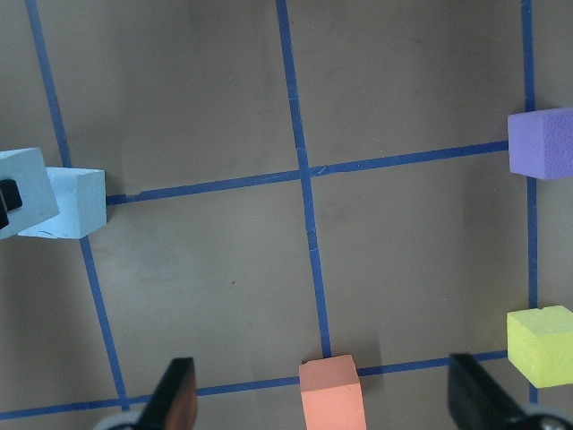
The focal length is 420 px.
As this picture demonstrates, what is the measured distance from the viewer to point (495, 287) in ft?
1.513

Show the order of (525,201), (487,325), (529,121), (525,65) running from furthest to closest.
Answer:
1. (487,325)
2. (525,201)
3. (525,65)
4. (529,121)

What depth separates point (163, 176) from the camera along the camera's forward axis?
0.437 meters

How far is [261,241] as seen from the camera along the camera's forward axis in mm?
450

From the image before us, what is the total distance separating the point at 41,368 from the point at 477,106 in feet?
1.844

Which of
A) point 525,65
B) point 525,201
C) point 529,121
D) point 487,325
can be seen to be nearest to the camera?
point 529,121

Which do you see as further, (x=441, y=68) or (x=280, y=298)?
(x=280, y=298)

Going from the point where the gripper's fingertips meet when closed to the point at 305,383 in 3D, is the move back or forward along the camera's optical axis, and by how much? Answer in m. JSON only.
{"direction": "forward", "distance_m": 0.275}

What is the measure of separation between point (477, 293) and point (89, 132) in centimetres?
45.1

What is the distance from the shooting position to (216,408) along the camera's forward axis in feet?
1.612

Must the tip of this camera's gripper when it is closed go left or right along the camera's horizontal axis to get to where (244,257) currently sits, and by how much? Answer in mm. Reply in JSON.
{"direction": "left", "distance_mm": 59}

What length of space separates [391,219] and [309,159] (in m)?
0.109

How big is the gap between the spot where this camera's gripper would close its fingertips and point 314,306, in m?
0.309

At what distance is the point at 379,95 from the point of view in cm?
42.0

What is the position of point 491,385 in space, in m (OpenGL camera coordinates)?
(0.059, -0.050, -0.120)

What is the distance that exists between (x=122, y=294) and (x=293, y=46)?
1.055 ft

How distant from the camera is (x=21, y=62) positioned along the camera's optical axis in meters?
0.413

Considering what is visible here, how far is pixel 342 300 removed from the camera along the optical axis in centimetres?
46.4

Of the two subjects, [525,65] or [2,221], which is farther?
[525,65]

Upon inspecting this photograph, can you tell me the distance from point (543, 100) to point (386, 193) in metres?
0.182

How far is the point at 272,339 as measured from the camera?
0.474 m

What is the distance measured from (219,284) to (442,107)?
0.300m

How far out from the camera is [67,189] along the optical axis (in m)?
0.377

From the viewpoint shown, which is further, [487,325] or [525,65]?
[487,325]

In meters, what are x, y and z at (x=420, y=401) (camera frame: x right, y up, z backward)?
(0.155, -0.220, -0.490)

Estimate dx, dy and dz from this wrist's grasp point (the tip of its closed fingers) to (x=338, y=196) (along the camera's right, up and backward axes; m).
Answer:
(0.042, 0.077, -0.281)

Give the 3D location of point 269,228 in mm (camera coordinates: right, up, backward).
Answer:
(-21, -15, -448)
